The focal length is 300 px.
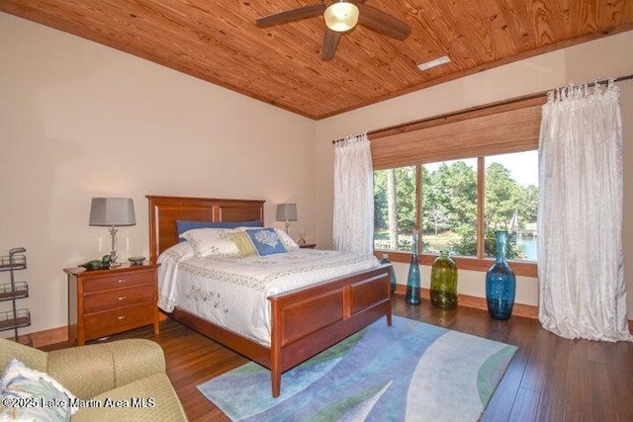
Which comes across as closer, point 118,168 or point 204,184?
point 118,168

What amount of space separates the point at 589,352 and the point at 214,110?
4709 millimetres

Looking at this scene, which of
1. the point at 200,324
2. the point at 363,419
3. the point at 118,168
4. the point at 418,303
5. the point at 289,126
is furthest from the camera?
the point at 289,126

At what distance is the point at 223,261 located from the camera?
9.15 ft

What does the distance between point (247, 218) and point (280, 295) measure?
244 cm

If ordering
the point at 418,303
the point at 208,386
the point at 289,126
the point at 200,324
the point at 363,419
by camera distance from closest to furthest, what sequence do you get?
the point at 363,419, the point at 208,386, the point at 200,324, the point at 418,303, the point at 289,126

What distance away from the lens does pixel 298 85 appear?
13.2 feet

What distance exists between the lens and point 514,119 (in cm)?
336

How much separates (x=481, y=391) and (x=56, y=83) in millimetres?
4351

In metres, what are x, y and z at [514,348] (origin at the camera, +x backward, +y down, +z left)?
(-2.58, 1.20, -1.73)

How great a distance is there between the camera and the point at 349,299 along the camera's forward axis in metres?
2.58

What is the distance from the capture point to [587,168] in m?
2.80

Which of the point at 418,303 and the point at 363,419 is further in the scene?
the point at 418,303

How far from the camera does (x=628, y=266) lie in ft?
9.14

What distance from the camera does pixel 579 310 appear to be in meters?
2.82

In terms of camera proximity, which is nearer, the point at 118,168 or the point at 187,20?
the point at 187,20

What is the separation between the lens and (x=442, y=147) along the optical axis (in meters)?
3.91

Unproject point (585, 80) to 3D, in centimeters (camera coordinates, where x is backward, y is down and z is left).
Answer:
(-296, -130, -268)

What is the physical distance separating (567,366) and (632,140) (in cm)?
217

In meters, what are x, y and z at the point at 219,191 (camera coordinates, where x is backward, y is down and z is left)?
(-4.03, -0.27, 1.33)

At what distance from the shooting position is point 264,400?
191 cm

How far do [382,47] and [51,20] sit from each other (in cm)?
311

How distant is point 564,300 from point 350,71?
336cm
